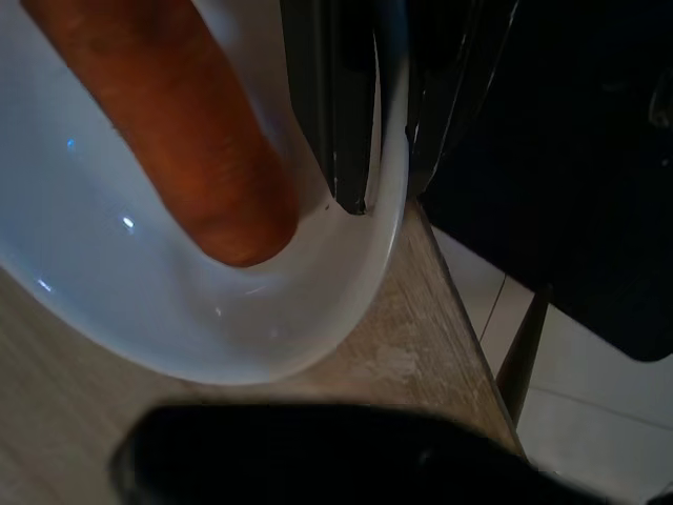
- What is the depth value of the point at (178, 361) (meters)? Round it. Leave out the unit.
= 0.13
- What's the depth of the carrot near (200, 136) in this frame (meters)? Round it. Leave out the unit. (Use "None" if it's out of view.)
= 0.12
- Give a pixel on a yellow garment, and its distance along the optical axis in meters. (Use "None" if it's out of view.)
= None
